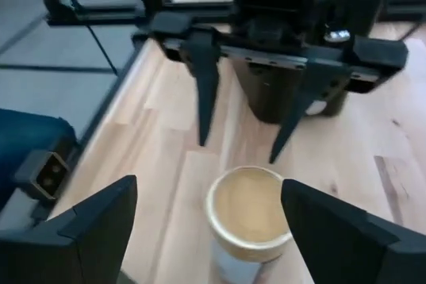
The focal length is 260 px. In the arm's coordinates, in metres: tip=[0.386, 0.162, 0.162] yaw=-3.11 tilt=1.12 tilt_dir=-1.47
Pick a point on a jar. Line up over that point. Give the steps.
Jar: pixel (250, 214)
Going straight down, the gripper lands at: (218, 242)
Offset right in the picture ~ 0.022 m
Offset up in the picture ~ 0.016 m
Picture right, in the arm's axes = (cos(yaw), sin(yaw)) = (cos(-3.11), sin(-3.11)) = (-1.000, -0.032)
Picture up, in the arm's axes = (-sin(yaw), cos(yaw)) = (0.032, -1.000)
Move = offset right * picture right + offset up * picture up = 0.022 * (-1.000, -0.032) + 0.016 * (0.032, -1.000) = (-0.021, -0.017) m
New position = tip + move = (0.386, 0.162) + (-0.021, -0.017) = (0.365, 0.145) m
Length of the move = sqrt((-0.021)**2 + (-0.017)**2) = 0.027 m
Lined up to begin with (within 0.02 m)? 0.027 >= 0.02, so no
